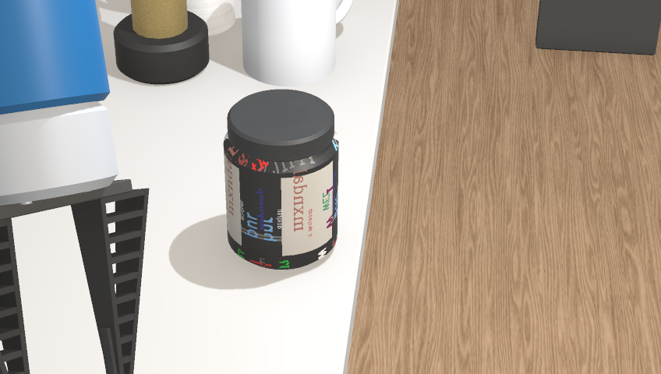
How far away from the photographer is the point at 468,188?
78.45 inches

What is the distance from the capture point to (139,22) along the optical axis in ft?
3.336

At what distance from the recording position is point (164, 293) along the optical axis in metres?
0.809

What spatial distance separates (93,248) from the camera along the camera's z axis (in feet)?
1.909

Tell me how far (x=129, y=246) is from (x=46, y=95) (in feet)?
0.333

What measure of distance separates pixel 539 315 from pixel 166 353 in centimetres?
105.2

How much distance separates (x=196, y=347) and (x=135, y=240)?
185 millimetres

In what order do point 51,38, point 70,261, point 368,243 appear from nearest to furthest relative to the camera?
point 51,38, point 70,261, point 368,243

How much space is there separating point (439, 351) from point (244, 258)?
2.909 feet

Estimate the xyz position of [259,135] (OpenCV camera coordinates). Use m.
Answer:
(-0.043, -0.031, 0.779)

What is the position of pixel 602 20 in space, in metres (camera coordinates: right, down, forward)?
(0.492, -0.302, 2.327)

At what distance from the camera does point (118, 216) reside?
58.4cm

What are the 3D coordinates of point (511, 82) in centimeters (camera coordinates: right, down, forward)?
(32.1, -18.5, 227.1)

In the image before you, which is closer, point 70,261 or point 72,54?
point 72,54

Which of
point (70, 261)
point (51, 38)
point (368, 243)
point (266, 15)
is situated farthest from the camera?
point (368, 243)

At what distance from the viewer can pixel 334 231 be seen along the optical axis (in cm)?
83.6

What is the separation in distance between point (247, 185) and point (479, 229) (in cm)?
114.4

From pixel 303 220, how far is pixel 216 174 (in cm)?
13.8

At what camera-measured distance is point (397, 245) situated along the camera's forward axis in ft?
6.126

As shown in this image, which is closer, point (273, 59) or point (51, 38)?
point (51, 38)

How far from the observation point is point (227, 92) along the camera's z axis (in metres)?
1.020

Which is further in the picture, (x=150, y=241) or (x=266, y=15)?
(x=266, y=15)

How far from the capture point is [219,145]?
954mm
